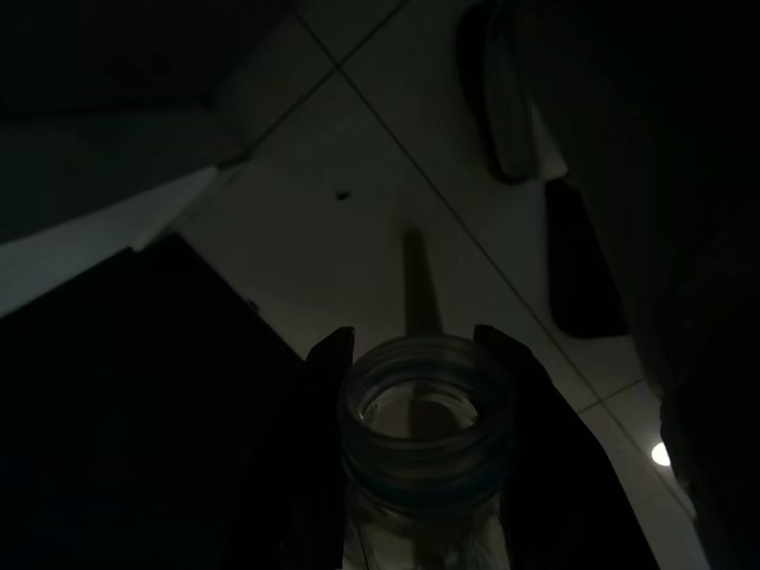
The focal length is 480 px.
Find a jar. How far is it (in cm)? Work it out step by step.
Location: (455, 475)
Opposite edges: (343, 452), (511, 452)
Span in pixels = 511 - 343 = 168 px
True span ~ 2.5 cm
Distance from the camera = focal length * true span / span in pixels = 480 * 2.5 / 168 = 7.1 cm
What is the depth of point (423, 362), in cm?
8.7
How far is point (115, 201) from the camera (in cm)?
33.9
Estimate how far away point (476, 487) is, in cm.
7.2
